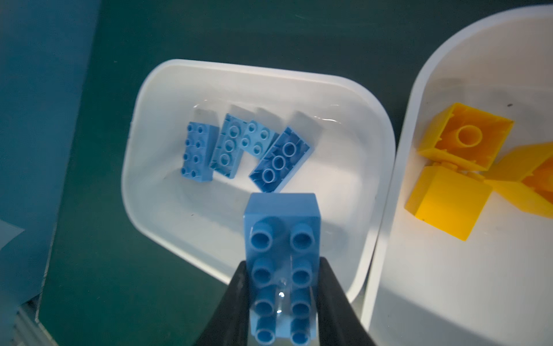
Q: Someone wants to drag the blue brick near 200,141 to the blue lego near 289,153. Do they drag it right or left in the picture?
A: right
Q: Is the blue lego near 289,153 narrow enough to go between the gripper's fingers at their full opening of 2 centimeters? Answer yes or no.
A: No
